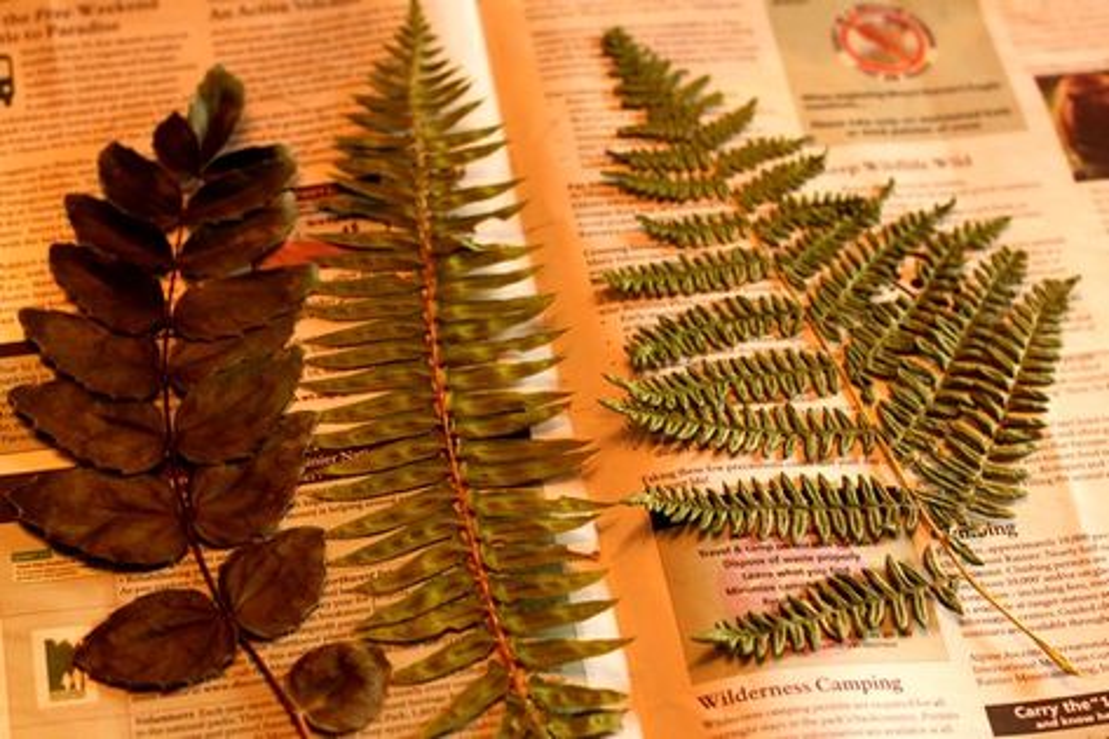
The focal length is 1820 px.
the spot at (556, 604) depth from viewpoint: 61.4 cm
d(the fern stem near (437, 385), the brown pressed leaf near (106, 514)): 12.3 cm
depth at the spot at (613, 195): 70.4 cm
measured depth of the brown pressed leaf near (106, 514): 61.6 cm
